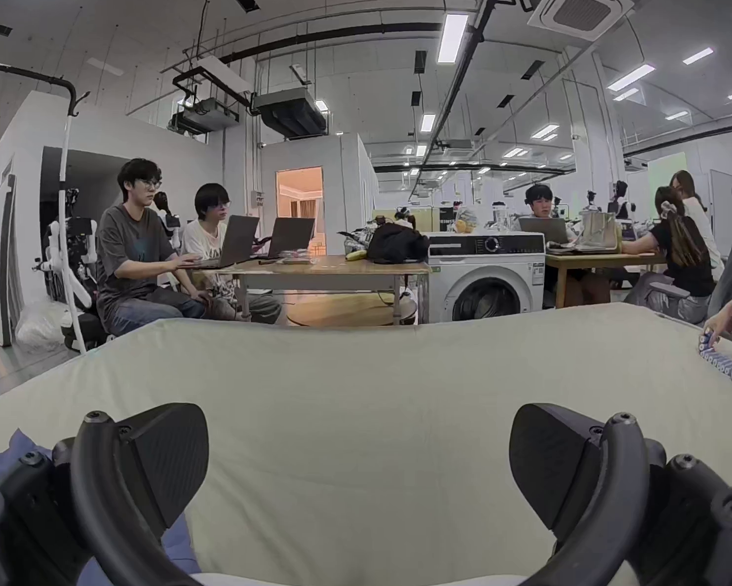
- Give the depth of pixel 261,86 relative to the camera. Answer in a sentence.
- The camera is separated from pixel 261,86 by 4.85 m.
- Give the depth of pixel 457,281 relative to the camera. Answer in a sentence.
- The camera is separated from pixel 457,281 by 1.24 m.
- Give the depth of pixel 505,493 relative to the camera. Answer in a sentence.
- The camera is separated from pixel 505,493 by 0.26 m.
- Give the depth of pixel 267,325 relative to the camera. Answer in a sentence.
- The camera is separated from pixel 267,325 by 0.96 m.
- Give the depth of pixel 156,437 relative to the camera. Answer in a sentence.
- The camera is separated from pixel 156,437 by 0.06 m.
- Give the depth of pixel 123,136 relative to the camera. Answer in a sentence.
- The camera is separated from pixel 123,136 by 2.89 m.
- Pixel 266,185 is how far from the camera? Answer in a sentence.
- Pixel 266,185 has a depth from the camera of 5.86 m.
